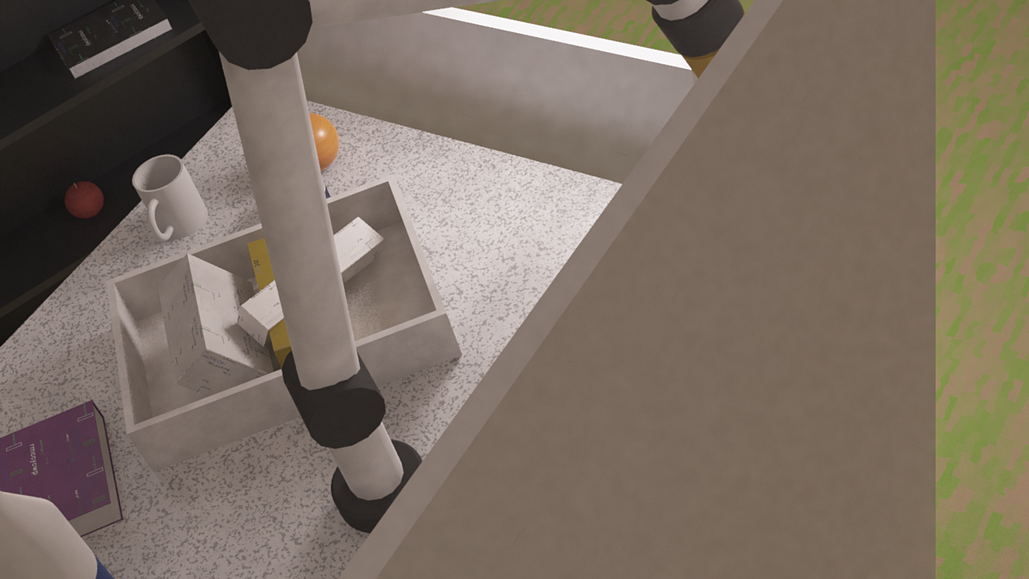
Of the two, pixel (120, 148) and the box near (209, 328), the one nearest the camera is the box near (209, 328).
Of the two, pixel (348, 343) and the mug near (169, 198), the one nearest the camera is pixel (348, 343).
Of the two, pixel (284, 365) and pixel (103, 375), the one nearest the camera is pixel (284, 365).
